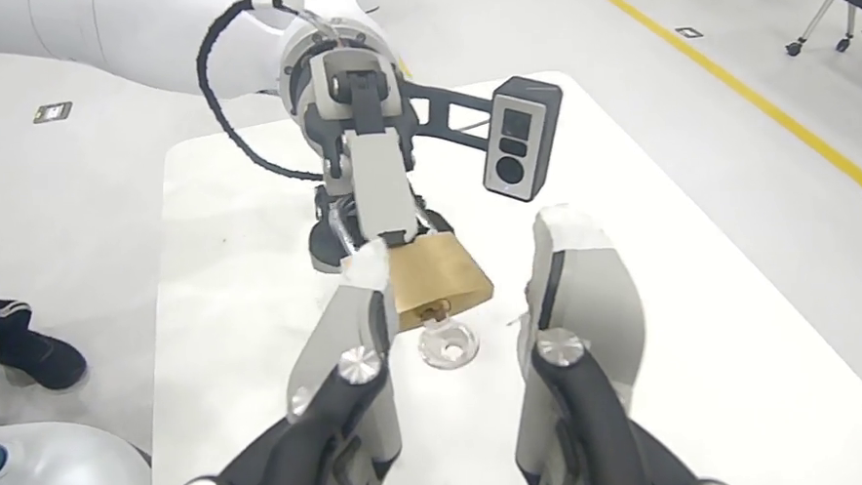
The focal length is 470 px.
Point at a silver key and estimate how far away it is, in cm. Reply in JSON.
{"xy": [448, 339], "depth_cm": 42.4}
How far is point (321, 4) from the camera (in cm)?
30.4
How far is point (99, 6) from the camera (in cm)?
30.1
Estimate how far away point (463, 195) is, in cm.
55.3
